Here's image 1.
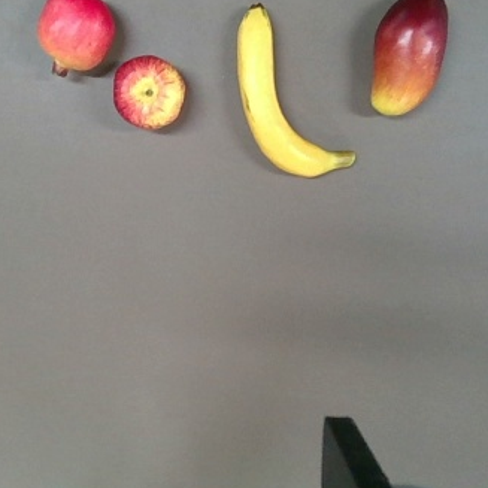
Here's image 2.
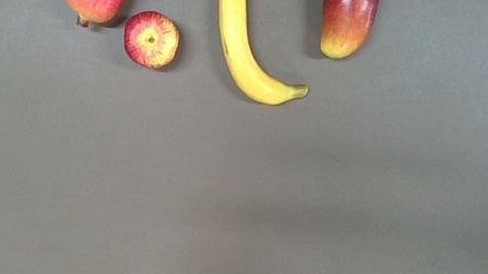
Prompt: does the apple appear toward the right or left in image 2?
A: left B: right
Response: A: left

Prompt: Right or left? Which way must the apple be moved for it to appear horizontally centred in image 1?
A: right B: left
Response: A: right

